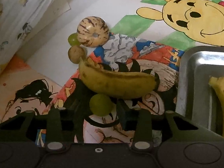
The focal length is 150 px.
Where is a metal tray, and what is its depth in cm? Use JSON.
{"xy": [216, 57], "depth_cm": 14.8}
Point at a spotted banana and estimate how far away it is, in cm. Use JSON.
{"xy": [117, 83], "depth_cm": 15.5}
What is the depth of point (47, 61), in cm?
25.4
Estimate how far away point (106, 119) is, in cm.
15.9
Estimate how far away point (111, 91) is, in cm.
15.8
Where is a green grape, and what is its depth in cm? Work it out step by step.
Pixel: (101, 105)
Edge pixels: (94, 94), (107, 115)
Apparent size = sqrt((107 - 94)^2 + (115 - 94)^2) = 25 px
Real size ≈ 2.7 cm
Depth = focal length * real size / apparent size = 150 * 2.7 / 25 = 16.2 cm
